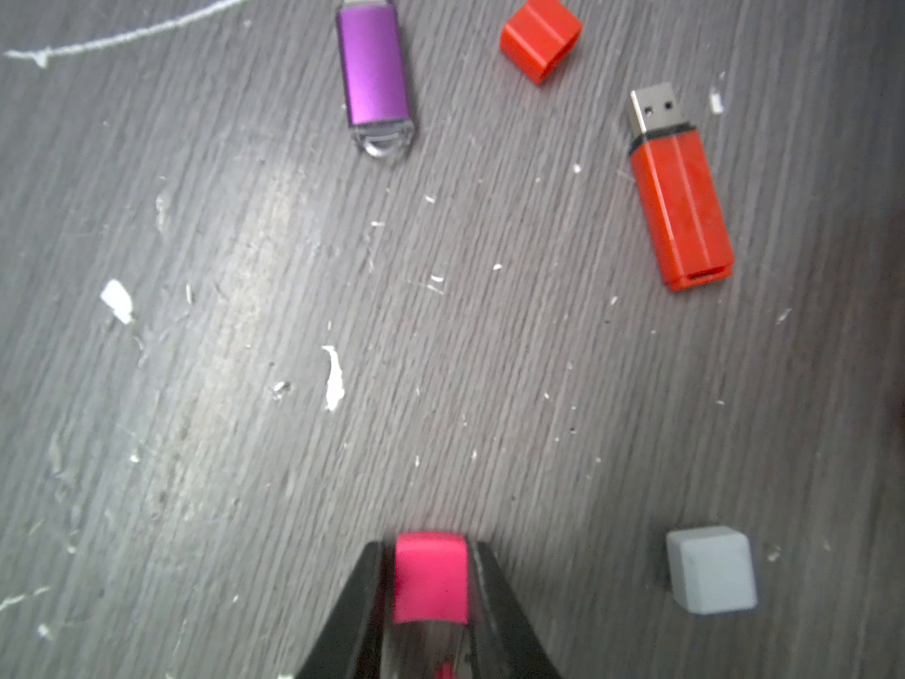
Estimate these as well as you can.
Give me a length estimate for the red USB drive at column 680, row 205. Reply in plain English.
Approximately 5.3 centimetres.

What's the camera depth reading for the pink cap at column 431, row 588? Reply in plain English.
8.8 centimetres or so.

What distance is the purple metallic USB drive at column 374, row 77 from the camera at? Reply in plain English.
Depth: 10.2 centimetres.

How much jaw opening does the pink cap at column 431, row 588 require? Reply in plain English.
1.7 centimetres

how far away is the red cap at column 541, row 38 from the camera in this shot
Reply in plain English.
The camera is 10.4 centimetres from the red cap at column 541, row 38.

